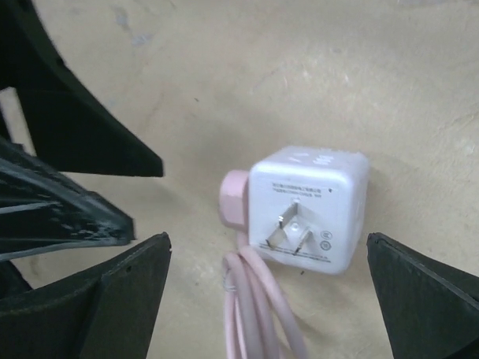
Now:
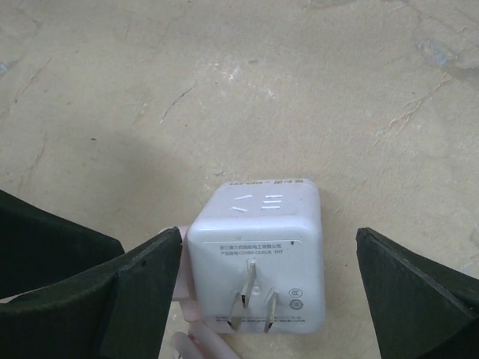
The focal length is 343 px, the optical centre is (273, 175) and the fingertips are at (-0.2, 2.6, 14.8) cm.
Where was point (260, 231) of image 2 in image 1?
[306, 176]
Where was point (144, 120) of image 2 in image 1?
[238, 89]
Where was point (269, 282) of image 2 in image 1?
[306, 221]
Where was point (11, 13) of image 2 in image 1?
out of view
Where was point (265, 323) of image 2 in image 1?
[297, 257]
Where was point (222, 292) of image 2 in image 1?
[268, 222]
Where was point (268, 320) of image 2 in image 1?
[299, 251]
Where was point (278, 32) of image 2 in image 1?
[364, 27]
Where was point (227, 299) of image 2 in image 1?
[270, 229]
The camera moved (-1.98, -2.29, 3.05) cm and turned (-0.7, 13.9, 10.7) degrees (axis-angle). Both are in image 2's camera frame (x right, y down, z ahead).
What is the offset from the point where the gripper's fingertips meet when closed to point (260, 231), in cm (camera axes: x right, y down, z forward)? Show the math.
Match in image 1: (306, 176)
Lens distortion: small
Corrected for the turn = (306, 176) rotated by (0.7, -13.9, -10.7) degrees = (222, 173)
Disparity in y = 173 - 231 = -58 px
Pixels from centre = 173 - 175 = -2 px
Depth = (focal length * move down - pixels from centre * move ahead) / disparity = (343 * (-2.29) - (-2) * 3.05) / (-58) = (-785.47 - (-6.1)) / (-58) = -779.37 / (-58) = 13.4 cm
Right of the camera = (x - centre x) * depth / focal length = (260 - 273) * 13.4 / 343 = -0.5 cm
Down from the camera = (y - centre y) * depth / focal length = (231 - 175) * 13.4 / 343 = 2.2 cm
Offset = (right, down, depth) - fingertips = (-0.5, 2.2, 13.4) - (-0.2, 2.6, 14.8) = (-0.3, -0.4, -1.4) cm
Between the fingers? maybe
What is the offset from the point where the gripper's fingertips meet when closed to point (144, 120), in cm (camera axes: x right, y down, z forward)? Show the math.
Match in image 1: (238, 89)
Lens distortion: small
Corrected for the turn = (238, 89) rotated by (0.7, -13.9, -10.7) degrees = (133, 96)
Disparity in y = 96 - 120 = -24 px
Pixels from centre = 96 - 175 = -79 px
Depth = (focal length * move down - pixels from centre * move ahead) / disparity = (343 * (-2.29) - (-79) * 3.05) / (-24) = (-785.47 - (-240.95)) / (-24) = -544.52 / (-24) = 22.7 cm
Right of the camera = (x - centre x) * depth / focal length = (144 - 273) * 22.7 / 343 = -8.5 cm
Down from the camera = (y - centre y) * depth / focal length = (120 - 175) * 22.7 / 343 = -3.6 cm
Offset = (right, down, depth) - fingertips = (-8.5, -3.6, 22.7) - (-0.2, 2.6, 14.8) = (-8.3, -6.2, 7.9) cm
Between the fingers? no
